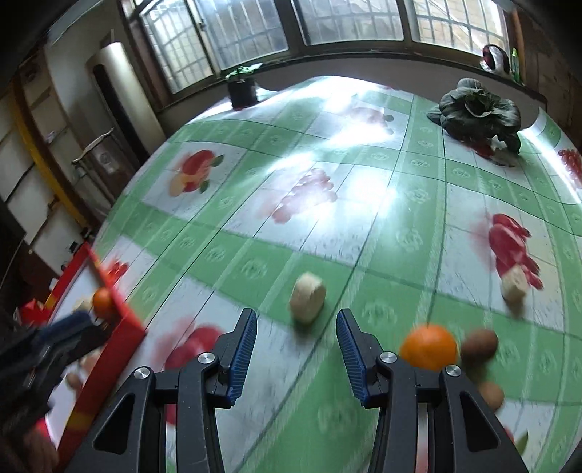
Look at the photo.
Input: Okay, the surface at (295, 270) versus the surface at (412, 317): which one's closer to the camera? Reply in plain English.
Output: the surface at (412, 317)
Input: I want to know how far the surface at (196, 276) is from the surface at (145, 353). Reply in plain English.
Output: roughly 8.7 cm
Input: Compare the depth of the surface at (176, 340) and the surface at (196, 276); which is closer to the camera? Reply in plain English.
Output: The surface at (176, 340), it seems.
